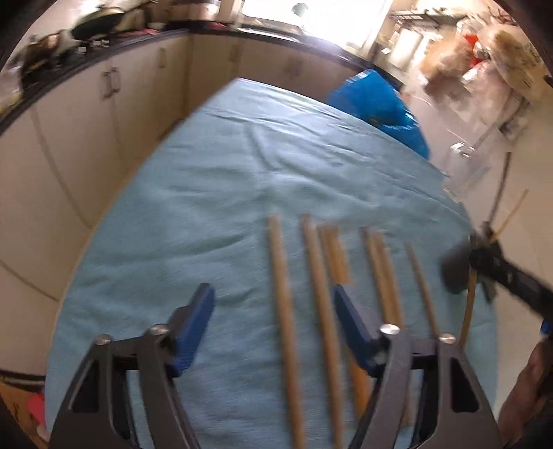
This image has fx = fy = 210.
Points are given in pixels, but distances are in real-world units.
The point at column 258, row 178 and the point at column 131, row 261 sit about 16.3 centimetres from each other.
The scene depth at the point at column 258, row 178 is 24.0 centimetres.
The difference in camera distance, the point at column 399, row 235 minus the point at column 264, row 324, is 10.7 centimetres.
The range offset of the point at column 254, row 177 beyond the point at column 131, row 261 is 9.3 centimetres.
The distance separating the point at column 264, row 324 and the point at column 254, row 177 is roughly 16.0 centimetres.
